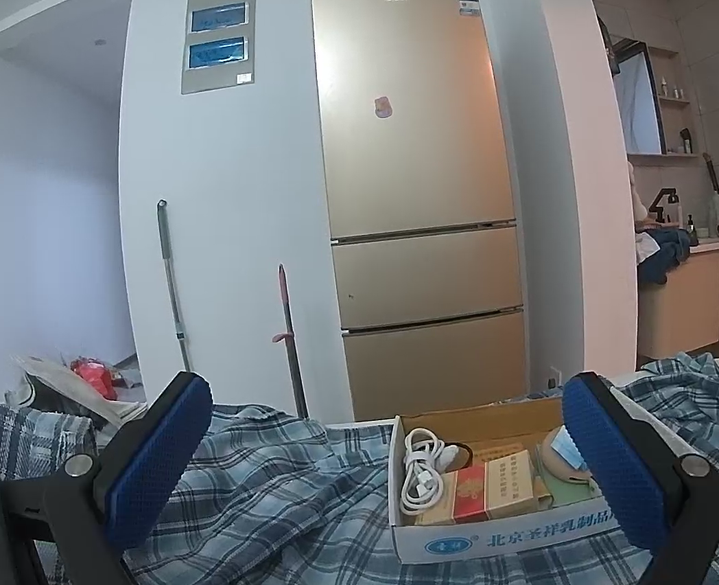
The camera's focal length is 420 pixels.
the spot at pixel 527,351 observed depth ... 173.2 cm
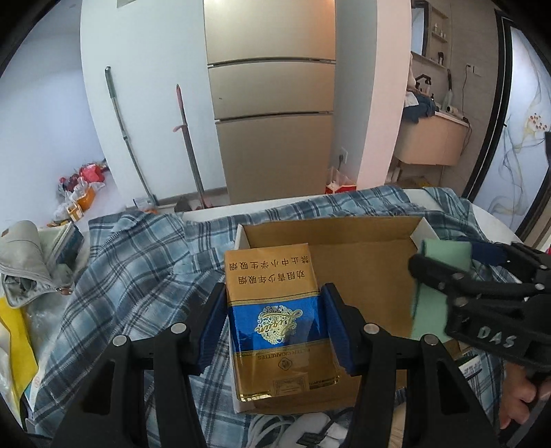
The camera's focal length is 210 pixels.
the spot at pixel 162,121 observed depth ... 111.5 cm
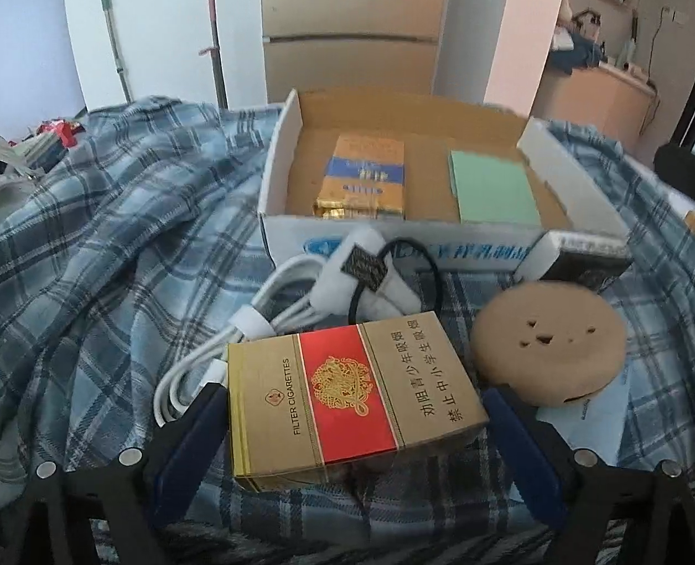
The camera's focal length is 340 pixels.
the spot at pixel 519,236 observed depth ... 17.3 cm
